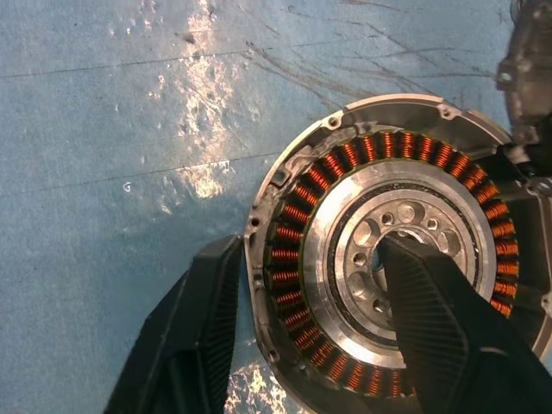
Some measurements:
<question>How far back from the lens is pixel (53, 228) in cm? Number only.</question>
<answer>11.1</answer>
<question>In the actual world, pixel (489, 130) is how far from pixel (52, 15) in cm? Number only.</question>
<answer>14.4</answer>
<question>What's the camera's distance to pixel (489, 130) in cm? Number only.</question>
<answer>10.0</answer>
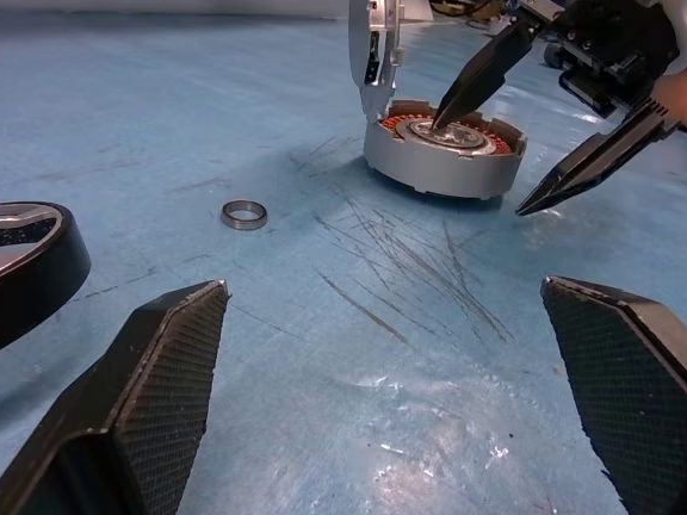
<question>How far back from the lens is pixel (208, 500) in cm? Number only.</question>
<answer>10.7</answer>
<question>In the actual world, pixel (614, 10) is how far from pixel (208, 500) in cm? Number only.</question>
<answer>26.0</answer>
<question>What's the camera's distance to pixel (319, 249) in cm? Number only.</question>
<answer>20.2</answer>
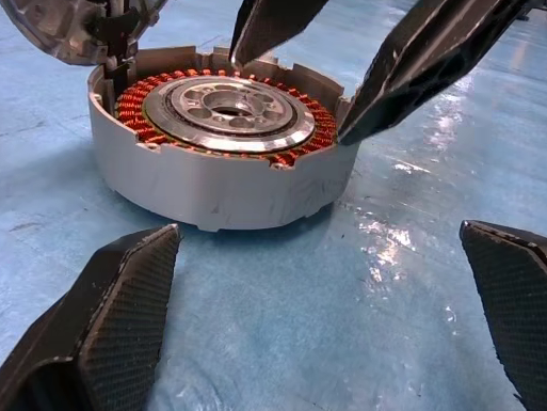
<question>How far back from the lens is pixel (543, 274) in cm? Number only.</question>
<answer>7.0</answer>
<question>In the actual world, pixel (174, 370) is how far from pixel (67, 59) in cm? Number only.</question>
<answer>9.3</answer>
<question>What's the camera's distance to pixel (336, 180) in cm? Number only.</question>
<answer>13.4</answer>
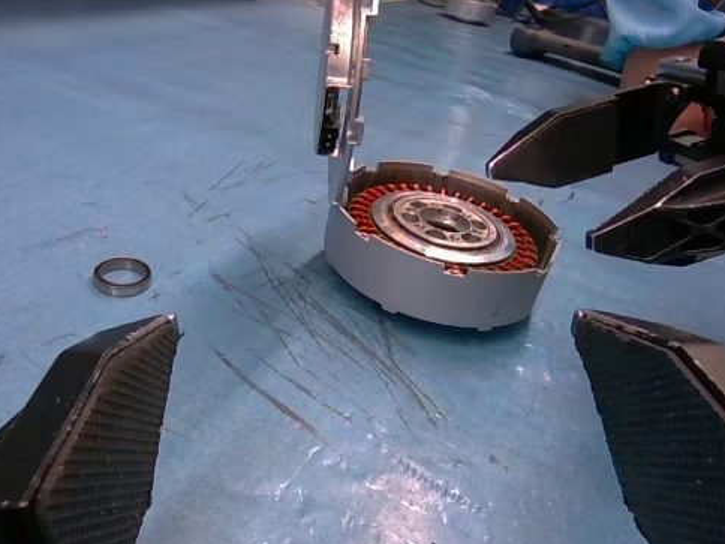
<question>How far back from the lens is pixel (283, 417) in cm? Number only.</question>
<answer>17.2</answer>
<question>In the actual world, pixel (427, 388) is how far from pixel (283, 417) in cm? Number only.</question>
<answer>5.1</answer>
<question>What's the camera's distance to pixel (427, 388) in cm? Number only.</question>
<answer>19.6</answer>
